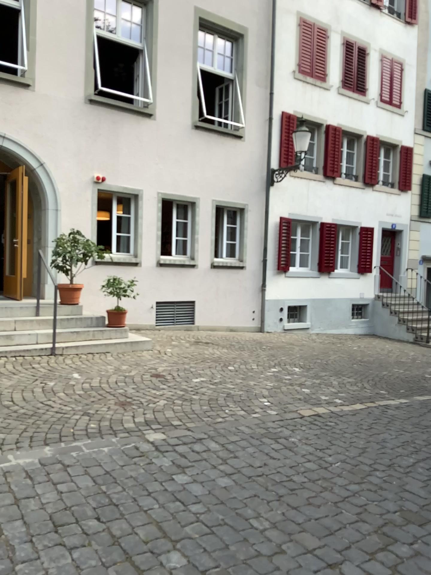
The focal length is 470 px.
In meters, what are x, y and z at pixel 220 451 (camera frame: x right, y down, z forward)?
(0.03, 1.33, 3.80)

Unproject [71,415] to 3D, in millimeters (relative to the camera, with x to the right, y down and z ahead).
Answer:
(-1328, 1191, 4352)

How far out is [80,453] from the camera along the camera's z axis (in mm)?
3531

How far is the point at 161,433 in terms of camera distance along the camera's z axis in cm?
410

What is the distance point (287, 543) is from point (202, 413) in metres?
2.31

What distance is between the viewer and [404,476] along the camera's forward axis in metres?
3.49

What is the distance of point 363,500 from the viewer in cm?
306

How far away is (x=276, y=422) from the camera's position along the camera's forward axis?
4.66 m

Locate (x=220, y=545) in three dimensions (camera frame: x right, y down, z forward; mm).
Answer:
(18, 1337, 2438)

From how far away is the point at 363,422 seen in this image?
483cm

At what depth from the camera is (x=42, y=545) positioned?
233cm

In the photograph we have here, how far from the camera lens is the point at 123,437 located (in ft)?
12.8

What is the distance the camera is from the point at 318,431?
4.46m

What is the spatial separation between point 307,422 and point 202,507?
2.15 metres
